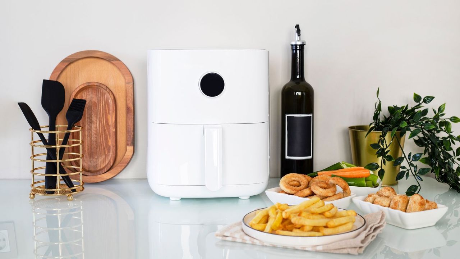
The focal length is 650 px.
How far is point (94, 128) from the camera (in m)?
1.644
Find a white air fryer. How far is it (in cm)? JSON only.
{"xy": [207, 122], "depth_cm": 143.6}
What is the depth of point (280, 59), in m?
1.681
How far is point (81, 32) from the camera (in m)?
1.646
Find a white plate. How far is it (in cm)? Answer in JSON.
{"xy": [300, 239], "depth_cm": 113.1}
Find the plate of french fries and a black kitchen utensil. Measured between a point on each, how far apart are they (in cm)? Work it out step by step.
Plate of french fries: at (302, 224), depth ≈ 112.7 cm
Black kitchen utensil: at (52, 110), depth ≈ 152.5 cm
Offset in the image plane ≈ 57.8 cm
Depth offset = 152.5 - 112.7 = 39.8 cm
Distance = √(offset in the image plane² + depth offset²) = √(57.8² + 39.8²) = 70.2 cm
